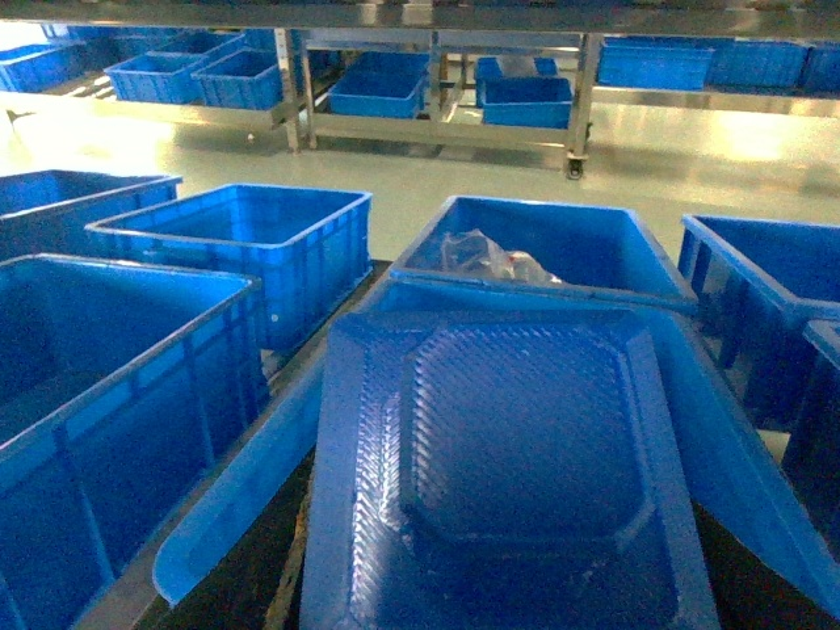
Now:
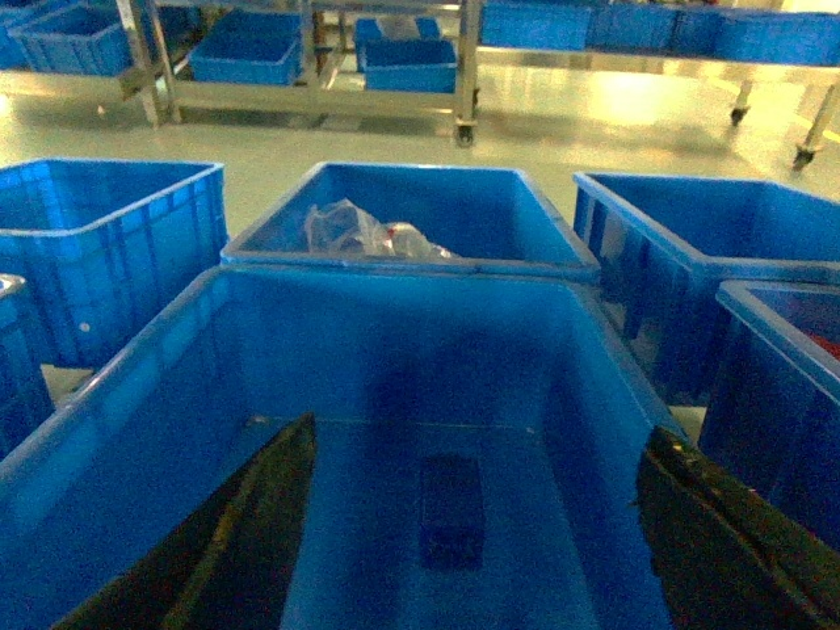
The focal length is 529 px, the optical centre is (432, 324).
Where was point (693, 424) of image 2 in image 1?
[778, 447]
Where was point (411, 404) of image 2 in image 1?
hidden
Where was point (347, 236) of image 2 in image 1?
[474, 260]
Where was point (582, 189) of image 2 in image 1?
[688, 231]
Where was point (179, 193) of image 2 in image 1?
[341, 217]
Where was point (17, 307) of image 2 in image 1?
[253, 300]
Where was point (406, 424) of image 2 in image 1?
hidden
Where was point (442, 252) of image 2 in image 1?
[554, 279]
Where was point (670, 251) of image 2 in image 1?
[765, 291]
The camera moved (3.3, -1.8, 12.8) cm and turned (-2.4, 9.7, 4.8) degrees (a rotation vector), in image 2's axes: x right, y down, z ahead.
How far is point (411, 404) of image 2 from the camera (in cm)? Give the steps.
Same point in image 1: hidden, so can't triangulate
Depth ~ 51.5 cm
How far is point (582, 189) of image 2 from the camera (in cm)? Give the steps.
Same point in image 1: (688, 231)
Lens distortion: small
With the camera's turn undone = (688, 231) rotated by (2.4, -9.7, -4.8) degrees = (578, 198)
Disparity in y = 198 - 189 = 9 px, too small to triangulate
Depth ~ 87.6 cm
